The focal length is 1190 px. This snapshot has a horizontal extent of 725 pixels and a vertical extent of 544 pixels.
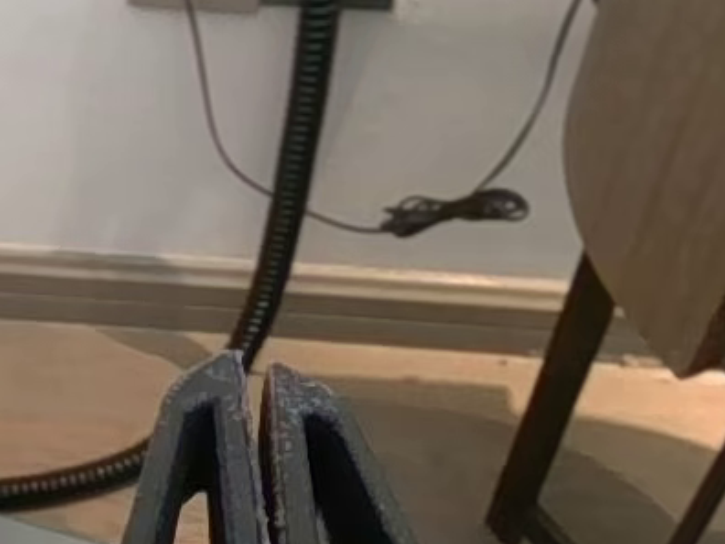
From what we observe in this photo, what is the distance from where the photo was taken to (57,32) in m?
0.799

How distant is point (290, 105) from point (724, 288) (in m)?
0.413

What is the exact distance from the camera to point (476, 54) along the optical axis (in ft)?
2.696

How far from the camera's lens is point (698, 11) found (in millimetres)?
409

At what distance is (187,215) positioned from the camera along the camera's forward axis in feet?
3.015

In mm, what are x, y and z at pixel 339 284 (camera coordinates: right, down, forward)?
(-22, 12, 970)

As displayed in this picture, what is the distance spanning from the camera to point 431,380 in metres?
0.987

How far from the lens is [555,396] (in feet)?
2.634

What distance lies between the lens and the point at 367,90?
0.840 meters

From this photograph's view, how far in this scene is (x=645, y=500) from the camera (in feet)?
3.073

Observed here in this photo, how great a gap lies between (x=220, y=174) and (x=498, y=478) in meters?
0.310

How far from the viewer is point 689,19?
1.364 ft

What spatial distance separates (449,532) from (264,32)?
37.8 centimetres

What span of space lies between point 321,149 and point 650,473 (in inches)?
14.08

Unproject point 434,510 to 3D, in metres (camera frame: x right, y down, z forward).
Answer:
(0.051, 0.178, 0.899)

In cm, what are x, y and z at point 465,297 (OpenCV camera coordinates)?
(7.7, 2.3, 97.8)

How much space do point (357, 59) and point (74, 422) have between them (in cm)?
34.7

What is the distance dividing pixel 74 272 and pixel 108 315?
5.3 centimetres
